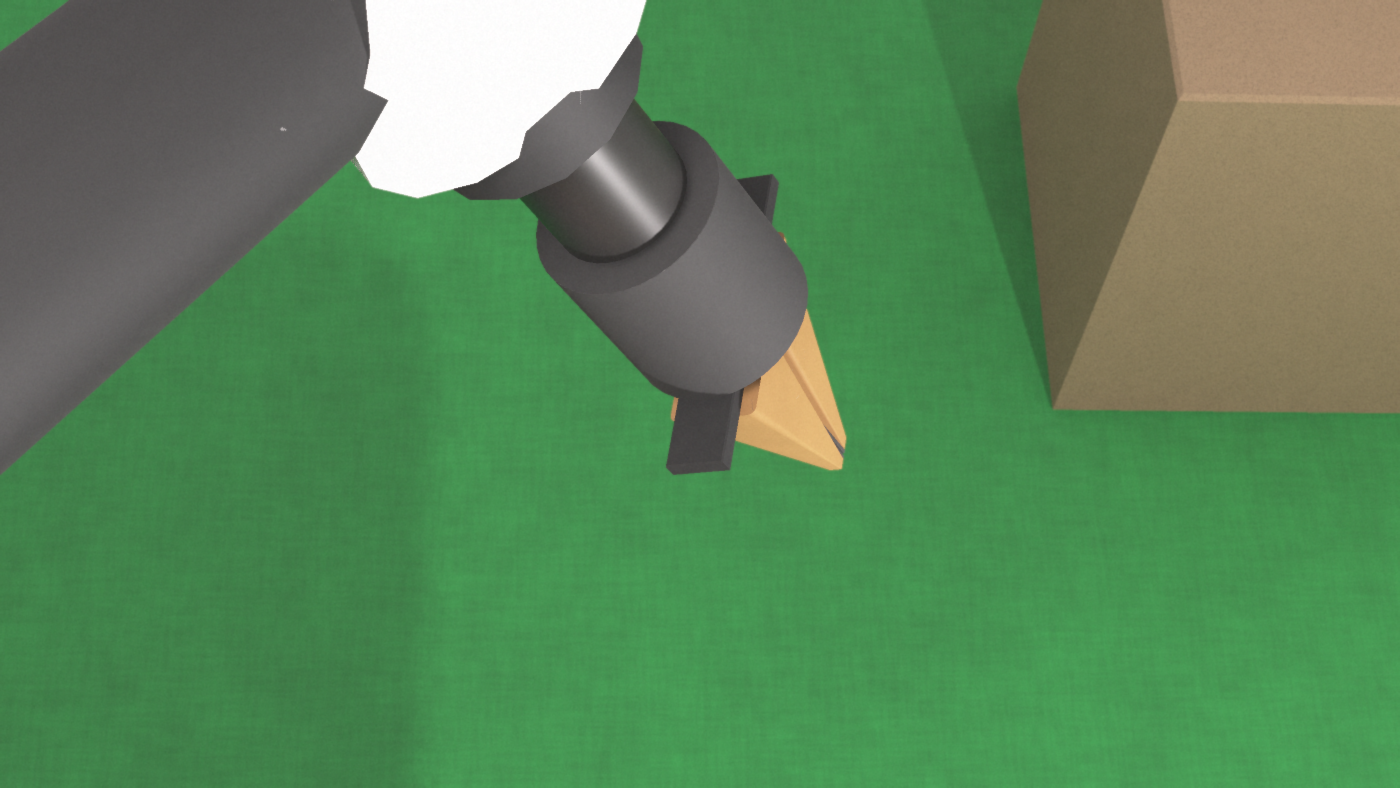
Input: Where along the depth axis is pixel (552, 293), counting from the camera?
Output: 2.17 metres
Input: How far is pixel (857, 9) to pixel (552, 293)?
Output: 0.46 metres
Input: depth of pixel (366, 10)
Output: 0.54 metres
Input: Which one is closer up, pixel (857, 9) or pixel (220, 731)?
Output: pixel (220, 731)
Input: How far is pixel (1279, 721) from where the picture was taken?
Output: 2.01 metres
